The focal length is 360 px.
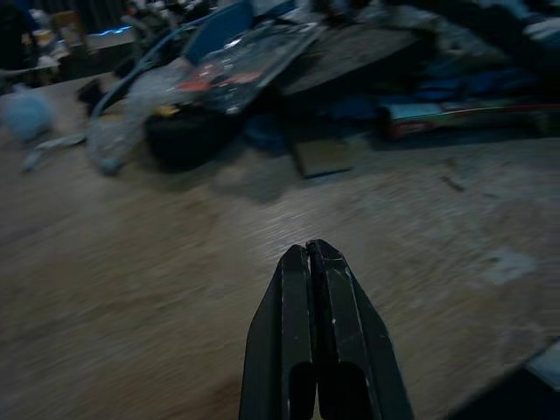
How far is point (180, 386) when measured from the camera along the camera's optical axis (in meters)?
0.17

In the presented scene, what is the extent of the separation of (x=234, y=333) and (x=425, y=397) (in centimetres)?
9.4

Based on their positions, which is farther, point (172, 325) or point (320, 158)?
point (320, 158)

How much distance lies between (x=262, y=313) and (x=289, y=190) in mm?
209

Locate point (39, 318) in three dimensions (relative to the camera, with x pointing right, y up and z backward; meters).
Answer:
(-0.142, -0.064, -0.213)

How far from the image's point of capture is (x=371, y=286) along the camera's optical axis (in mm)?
200

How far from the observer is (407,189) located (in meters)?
0.27

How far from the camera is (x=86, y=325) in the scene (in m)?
0.20

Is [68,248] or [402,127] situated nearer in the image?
[68,248]

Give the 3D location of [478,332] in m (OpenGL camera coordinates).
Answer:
(0.094, -0.059, -0.171)

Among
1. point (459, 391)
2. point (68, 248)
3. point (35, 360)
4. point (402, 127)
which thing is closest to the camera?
point (459, 391)

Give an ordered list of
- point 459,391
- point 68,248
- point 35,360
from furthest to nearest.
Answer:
point 68,248 → point 35,360 → point 459,391

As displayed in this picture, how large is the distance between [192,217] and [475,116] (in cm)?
24.6

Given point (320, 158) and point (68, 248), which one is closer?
point (68, 248)

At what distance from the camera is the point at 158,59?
426mm

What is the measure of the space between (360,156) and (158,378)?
22.9 centimetres

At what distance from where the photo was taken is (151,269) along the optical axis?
234 millimetres

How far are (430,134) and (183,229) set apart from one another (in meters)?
0.23

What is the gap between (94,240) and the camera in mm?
265

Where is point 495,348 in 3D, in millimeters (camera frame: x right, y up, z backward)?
(98, -64, -164)

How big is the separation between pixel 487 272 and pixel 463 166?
0.367 feet

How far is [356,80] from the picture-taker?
0.31 m

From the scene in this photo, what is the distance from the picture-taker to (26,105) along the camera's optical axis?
0.42m
